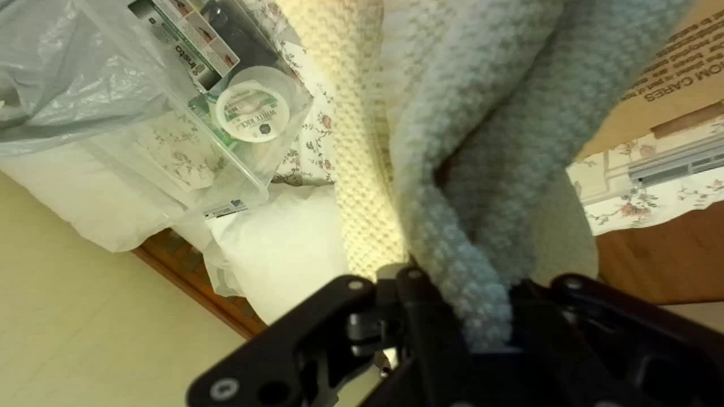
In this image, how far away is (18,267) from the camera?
3.670ft

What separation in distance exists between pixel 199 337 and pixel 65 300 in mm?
379

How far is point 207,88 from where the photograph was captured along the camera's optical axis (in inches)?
29.12

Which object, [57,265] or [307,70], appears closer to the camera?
[307,70]

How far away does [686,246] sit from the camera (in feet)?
4.845

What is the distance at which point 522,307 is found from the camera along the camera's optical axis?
0.335 ft

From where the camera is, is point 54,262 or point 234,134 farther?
point 54,262

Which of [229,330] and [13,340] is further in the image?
[229,330]

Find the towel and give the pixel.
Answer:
(481, 113)

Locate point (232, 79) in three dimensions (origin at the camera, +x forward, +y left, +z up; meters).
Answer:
(0.740, 0.236, 0.226)

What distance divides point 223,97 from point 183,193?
1.480 ft

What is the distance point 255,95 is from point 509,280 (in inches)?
29.41

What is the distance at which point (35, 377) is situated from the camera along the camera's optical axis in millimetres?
1027

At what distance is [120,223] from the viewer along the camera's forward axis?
3.944 feet

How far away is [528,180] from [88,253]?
141.5 cm

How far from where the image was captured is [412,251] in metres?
0.128

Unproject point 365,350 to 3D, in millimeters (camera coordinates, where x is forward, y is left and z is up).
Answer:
(121, 0, -42)

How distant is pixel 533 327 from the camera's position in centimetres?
9.5
